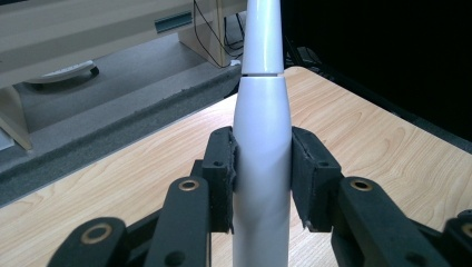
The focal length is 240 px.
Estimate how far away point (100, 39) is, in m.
1.128
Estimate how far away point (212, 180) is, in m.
0.075
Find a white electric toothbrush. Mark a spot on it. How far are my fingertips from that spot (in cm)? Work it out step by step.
Where the fingertips would meet: at (256, 149), depth ~ 11.4 cm
White electric toothbrush: at (263, 122), depth ~ 8.9 cm
Ahead = object depth - fingertip depth = 8.9 - 11.4 = -2.5 cm
Right of the fingertips ~ 0.0 cm
Down from the fingertips ~ -1.1 cm
Straight-line distance = sqrt(ahead**2 + right**2 + down**2) = sqrt((-2.5)**2 + 0.0**2 + (-1.1)**2) = 2.7 cm
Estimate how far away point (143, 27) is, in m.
1.212
